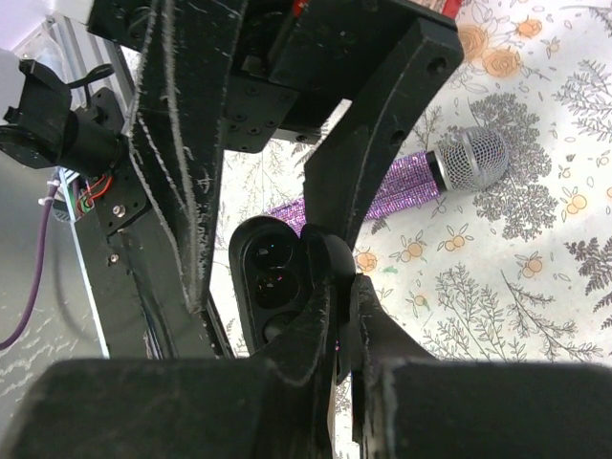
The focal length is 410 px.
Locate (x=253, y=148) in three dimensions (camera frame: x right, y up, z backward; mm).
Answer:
(-25, 40, -209)

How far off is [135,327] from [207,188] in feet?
1.169

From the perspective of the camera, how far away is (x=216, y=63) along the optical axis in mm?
129

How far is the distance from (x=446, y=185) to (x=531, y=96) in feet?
0.372

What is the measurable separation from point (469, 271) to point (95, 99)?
1.683ft

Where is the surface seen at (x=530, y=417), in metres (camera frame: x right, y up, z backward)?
(0.016, -0.014, -0.029)

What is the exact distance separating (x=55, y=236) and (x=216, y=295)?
260mm

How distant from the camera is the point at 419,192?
32.1cm

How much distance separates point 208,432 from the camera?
0.030m

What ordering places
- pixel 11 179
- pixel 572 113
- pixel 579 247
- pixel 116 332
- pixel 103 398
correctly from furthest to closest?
pixel 11 179 > pixel 116 332 > pixel 572 113 > pixel 579 247 > pixel 103 398

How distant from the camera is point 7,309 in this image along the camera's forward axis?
54.9cm

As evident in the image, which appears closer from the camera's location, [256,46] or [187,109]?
[187,109]

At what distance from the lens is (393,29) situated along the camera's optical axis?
148 mm

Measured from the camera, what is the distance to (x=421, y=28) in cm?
14.2

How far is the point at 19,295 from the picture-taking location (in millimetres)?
545

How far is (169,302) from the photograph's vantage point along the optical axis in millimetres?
444

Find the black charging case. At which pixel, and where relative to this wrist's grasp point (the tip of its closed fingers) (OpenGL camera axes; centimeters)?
[273, 277], offset (-2.6, 0.3, 0.0)

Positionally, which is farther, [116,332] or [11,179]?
[11,179]
